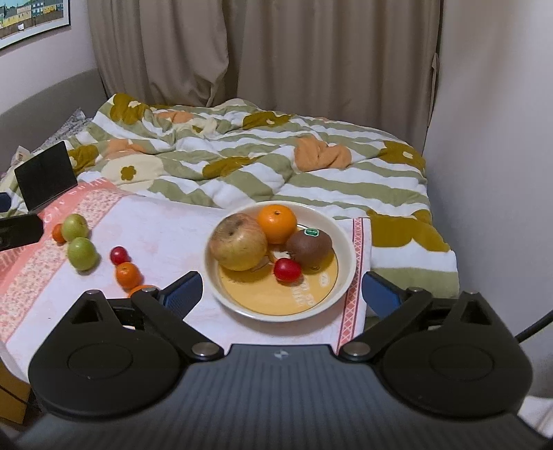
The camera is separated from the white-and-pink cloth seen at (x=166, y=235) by 38.6 centimetres.
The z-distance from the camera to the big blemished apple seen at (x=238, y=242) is 29.5 centimetres.
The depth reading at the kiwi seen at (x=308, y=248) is 32.1 centimetres.
